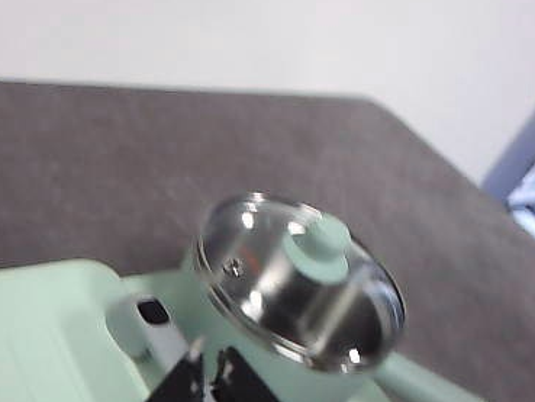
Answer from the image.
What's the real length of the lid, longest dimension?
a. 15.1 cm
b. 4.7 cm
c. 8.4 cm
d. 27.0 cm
a

